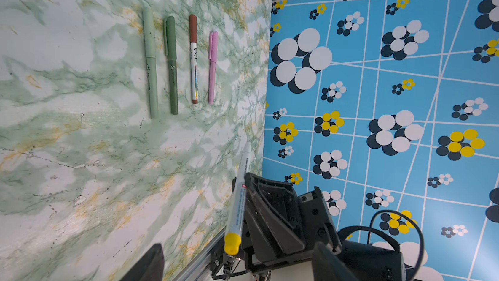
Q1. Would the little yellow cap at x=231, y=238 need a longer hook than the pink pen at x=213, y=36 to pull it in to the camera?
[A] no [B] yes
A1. A

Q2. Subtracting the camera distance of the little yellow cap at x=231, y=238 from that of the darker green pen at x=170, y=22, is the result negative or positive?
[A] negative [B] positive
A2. B

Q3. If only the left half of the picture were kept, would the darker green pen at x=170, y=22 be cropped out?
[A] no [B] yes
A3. A

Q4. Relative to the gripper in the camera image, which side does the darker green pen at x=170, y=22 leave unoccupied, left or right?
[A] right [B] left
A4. A

